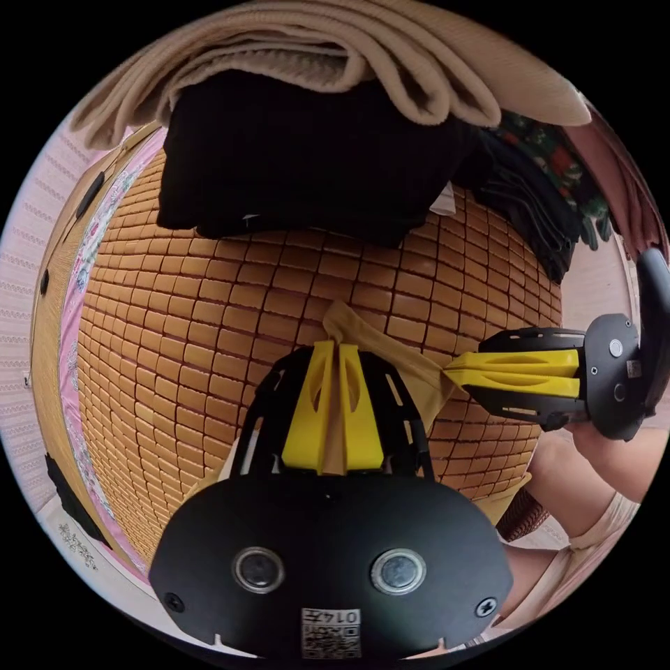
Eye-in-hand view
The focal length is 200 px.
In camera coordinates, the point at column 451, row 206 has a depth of 18 centimetres.
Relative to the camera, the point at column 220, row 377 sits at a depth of 19 centimetres.
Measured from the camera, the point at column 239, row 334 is 20 centimetres away.
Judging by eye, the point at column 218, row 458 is 19 centimetres from the camera.
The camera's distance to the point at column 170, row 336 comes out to 19 centimetres.
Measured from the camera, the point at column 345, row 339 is 20 centimetres away.
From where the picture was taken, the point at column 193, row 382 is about 19 centimetres away.
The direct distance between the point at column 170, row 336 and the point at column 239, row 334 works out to 10 centimetres.
